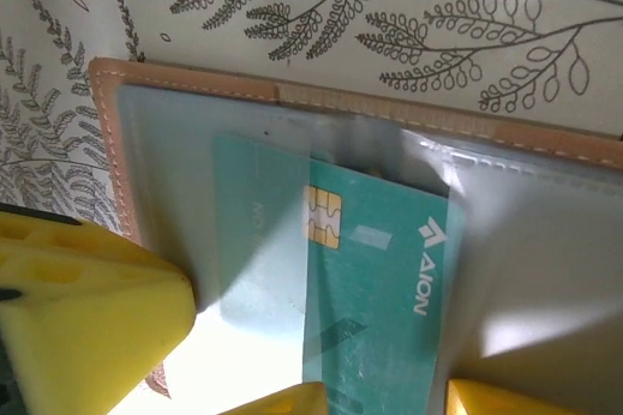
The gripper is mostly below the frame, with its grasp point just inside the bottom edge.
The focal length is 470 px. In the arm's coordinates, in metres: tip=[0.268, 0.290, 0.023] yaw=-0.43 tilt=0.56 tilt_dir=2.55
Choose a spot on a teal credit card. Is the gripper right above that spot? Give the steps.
Teal credit card: at (379, 262)
Going straight down, the gripper lands at: (399, 390)
Gap right in the picture: about -0.003 m
Gap up in the picture: about 0.028 m
Picture right, in the arm's axes = (cos(yaw), sin(yaw)) = (cos(-0.43), sin(-0.43)) = (0.909, -0.417)
Picture up, in the arm's axes = (-sin(yaw), cos(yaw)) = (0.417, 0.909)
Move = gap right * picture right + gap up * picture up = -0.003 * (0.909, -0.417) + 0.028 * (0.417, 0.909) = (0.009, 0.027) m
New position = tip + move = (0.268, 0.290) + (0.009, 0.027) = (0.277, 0.317) m
Distance to move = sqrt(0.009^2 + 0.027^2) = 0.028 m
Lined up (within 0.02 m)? 0.028 >= 0.02, so no
